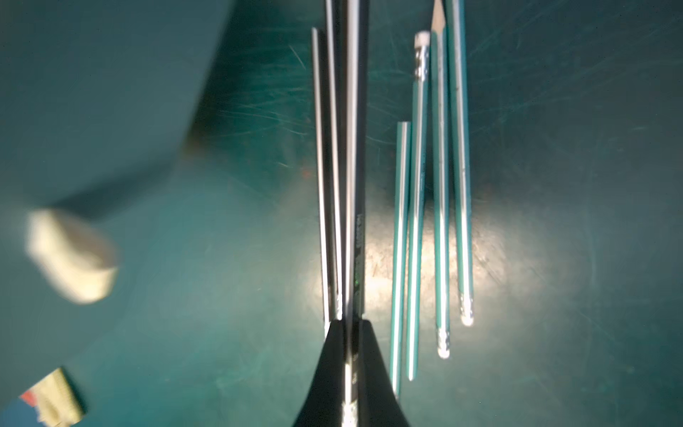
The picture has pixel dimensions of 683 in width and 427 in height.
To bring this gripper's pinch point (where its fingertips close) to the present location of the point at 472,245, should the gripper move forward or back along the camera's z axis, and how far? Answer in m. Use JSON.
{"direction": "forward", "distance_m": 0.038}

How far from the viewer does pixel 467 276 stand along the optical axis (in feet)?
0.439

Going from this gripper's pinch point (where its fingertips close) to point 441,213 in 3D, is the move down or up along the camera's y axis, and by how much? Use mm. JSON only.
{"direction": "up", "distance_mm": 46}

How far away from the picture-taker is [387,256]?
0.149 metres

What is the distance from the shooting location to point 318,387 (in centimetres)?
6.8

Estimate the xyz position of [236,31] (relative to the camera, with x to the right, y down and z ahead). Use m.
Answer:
(-0.064, -0.099, 0.146)

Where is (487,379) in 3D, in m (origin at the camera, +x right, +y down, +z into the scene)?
(0.090, 0.100, 0.146)

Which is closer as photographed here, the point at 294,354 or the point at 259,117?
the point at 259,117

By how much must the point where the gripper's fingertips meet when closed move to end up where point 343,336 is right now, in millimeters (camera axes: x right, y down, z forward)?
(-4, -5, -4)

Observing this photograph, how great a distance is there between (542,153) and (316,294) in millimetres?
152

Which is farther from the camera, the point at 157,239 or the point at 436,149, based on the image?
the point at 157,239

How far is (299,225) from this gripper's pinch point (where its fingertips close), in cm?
8.6

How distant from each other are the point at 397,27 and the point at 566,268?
141 millimetres

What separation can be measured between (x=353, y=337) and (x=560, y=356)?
12.6 centimetres

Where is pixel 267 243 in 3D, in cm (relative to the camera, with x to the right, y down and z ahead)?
(-5.4, 2.6, 17.6)

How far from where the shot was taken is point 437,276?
0.140 metres

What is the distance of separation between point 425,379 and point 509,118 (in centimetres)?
15.6

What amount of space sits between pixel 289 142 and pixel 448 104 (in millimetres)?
93

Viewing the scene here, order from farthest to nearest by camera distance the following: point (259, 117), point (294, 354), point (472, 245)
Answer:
point (294, 354)
point (259, 117)
point (472, 245)

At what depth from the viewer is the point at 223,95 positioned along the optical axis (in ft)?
0.522

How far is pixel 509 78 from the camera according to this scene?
11.1cm

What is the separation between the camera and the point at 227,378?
8.88 inches

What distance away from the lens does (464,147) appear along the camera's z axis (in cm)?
12.1

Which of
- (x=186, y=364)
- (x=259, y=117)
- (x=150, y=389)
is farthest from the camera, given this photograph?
(x=150, y=389)

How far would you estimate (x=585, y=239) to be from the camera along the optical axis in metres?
0.115

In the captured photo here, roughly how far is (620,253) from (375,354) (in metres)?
0.127
